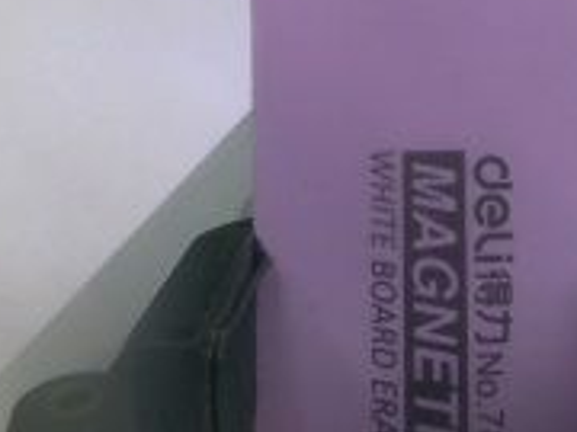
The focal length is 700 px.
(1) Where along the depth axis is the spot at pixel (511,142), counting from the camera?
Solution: 8.0 centimeters
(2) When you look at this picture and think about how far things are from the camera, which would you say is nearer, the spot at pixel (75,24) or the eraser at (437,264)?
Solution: the eraser at (437,264)
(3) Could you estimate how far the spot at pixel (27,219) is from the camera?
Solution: 29.2 centimeters
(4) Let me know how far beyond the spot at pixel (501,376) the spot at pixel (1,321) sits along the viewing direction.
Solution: 18.4 centimeters
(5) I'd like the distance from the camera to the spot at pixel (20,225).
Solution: 28.9 centimeters
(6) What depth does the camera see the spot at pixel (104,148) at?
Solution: 33.2 centimeters
